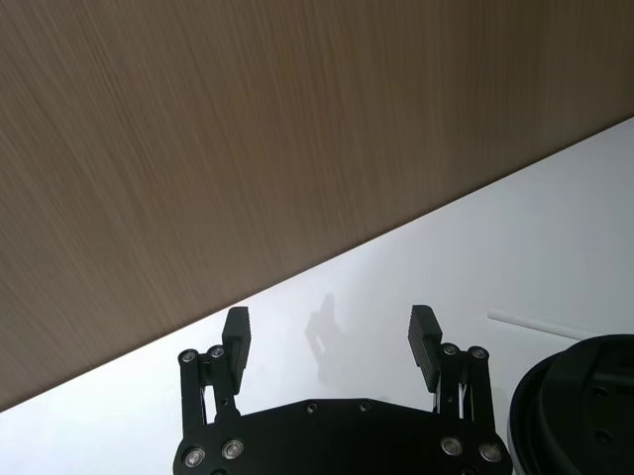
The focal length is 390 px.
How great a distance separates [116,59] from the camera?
11.19 inches

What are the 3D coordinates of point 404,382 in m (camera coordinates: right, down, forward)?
(0.064, 0.103, 0.279)

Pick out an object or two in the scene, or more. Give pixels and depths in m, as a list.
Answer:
- straw (539, 325): 0.296 m

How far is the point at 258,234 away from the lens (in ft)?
1.285

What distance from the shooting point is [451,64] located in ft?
1.358

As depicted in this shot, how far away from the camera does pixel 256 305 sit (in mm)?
398

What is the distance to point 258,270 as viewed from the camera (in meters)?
0.408

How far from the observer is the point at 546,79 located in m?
0.485

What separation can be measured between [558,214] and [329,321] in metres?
0.277

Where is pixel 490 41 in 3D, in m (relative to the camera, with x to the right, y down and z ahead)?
(0.193, -0.219, 0.425)

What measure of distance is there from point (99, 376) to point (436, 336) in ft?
1.085

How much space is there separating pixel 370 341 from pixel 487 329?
0.092 m

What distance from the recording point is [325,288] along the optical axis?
1.297ft

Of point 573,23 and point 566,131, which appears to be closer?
point 573,23

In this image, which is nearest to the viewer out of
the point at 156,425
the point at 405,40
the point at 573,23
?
the point at 156,425

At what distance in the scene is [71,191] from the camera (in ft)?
0.998

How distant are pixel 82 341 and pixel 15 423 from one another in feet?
0.266

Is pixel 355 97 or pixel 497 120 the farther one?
pixel 497 120
